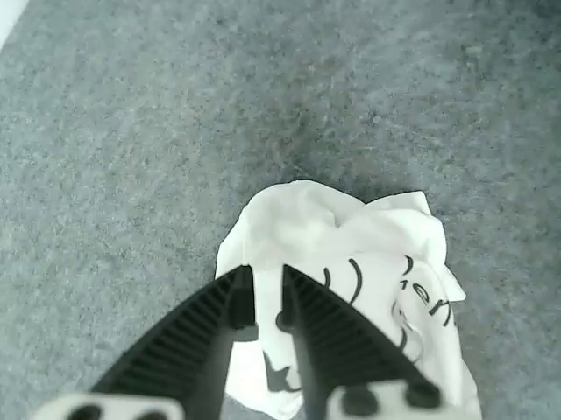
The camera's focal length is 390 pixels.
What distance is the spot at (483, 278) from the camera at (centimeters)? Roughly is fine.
25 cm
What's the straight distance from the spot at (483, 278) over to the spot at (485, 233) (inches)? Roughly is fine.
1 in
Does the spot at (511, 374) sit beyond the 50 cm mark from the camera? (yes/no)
no
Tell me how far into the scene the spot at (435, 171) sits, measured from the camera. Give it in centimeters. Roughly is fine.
27 cm
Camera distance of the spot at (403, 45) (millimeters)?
279 mm
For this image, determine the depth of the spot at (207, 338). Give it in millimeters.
98 mm
